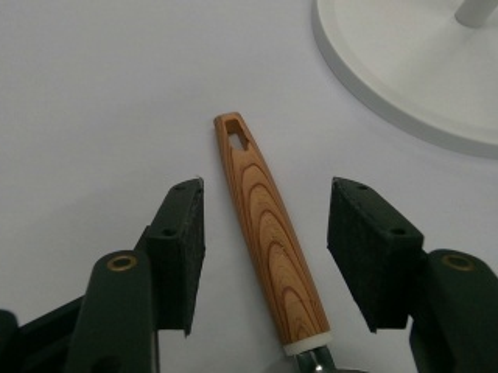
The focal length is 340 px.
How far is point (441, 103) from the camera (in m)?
0.20
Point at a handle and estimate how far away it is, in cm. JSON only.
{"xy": [268, 226], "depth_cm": 14.8}
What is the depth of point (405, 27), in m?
0.23
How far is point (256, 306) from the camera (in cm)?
14.9
